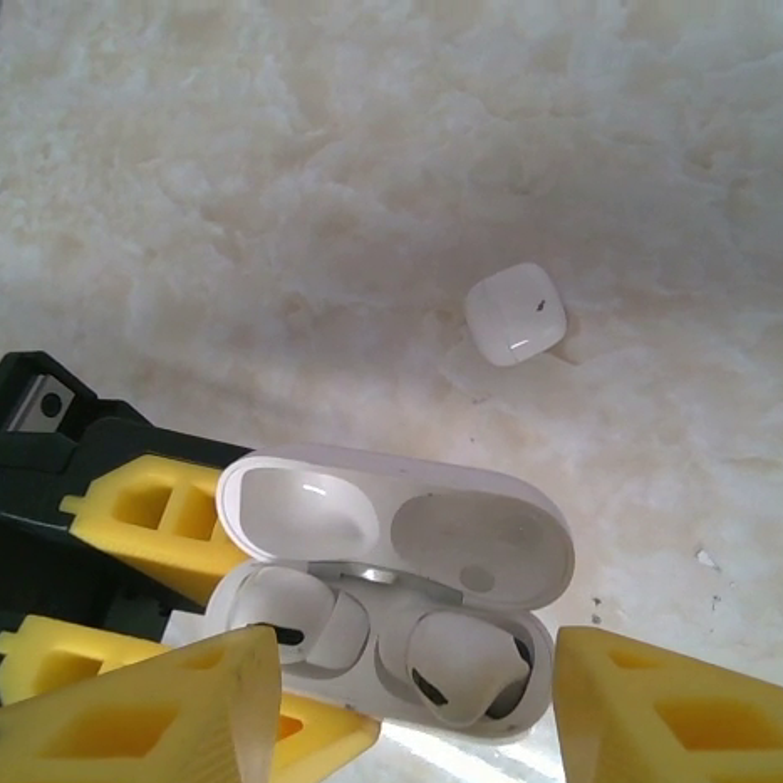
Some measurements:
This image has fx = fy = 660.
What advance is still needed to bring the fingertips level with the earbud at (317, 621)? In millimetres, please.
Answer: About 13 mm
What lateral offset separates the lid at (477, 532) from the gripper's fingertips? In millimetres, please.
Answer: Right by 9 mm
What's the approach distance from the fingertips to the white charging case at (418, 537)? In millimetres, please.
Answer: About 18 mm
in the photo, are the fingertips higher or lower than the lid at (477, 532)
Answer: Lower
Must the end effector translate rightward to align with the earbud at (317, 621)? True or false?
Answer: False
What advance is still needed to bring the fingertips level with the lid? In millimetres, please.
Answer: About 15 mm
